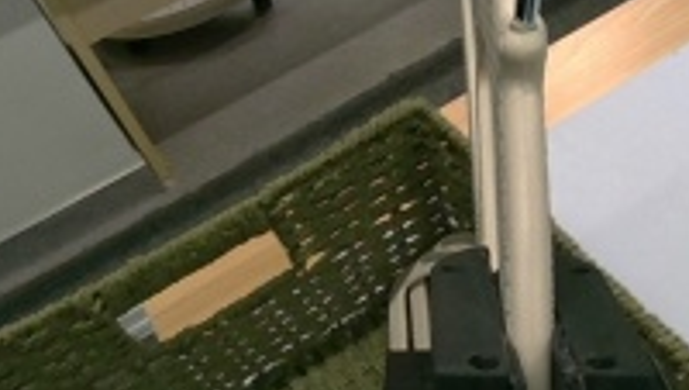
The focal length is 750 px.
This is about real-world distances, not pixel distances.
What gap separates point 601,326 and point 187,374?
0.32m

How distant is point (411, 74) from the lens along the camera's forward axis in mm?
1633

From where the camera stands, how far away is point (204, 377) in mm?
389

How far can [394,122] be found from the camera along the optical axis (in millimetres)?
359

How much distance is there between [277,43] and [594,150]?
1466 mm

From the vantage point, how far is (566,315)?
0.09 metres

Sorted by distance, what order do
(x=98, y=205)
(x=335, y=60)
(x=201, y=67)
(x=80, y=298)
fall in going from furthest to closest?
(x=201, y=67) → (x=335, y=60) → (x=98, y=205) → (x=80, y=298)

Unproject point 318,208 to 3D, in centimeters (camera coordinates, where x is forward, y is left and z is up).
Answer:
(36.3, 1.1, -0.7)

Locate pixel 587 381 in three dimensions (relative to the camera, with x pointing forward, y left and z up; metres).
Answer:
(0.075, -0.025, -0.019)

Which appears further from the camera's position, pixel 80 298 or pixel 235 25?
pixel 235 25

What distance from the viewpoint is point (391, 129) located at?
0.36m

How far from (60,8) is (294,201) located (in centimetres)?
115.1

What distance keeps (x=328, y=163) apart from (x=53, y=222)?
1.31 metres

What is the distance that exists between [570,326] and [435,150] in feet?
0.92

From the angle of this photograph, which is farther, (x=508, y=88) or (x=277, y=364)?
(x=277, y=364)

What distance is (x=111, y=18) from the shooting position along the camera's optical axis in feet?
4.66

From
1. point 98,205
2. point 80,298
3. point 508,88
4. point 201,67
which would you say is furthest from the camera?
point 201,67

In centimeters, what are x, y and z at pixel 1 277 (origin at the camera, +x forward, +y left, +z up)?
(152.8, 66.1, -16.5)

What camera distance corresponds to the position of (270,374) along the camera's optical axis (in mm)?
409

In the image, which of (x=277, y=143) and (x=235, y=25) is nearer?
(x=277, y=143)

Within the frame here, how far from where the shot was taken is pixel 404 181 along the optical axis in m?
0.38

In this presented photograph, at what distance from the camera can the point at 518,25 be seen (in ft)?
0.28

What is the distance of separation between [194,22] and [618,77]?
154.0cm
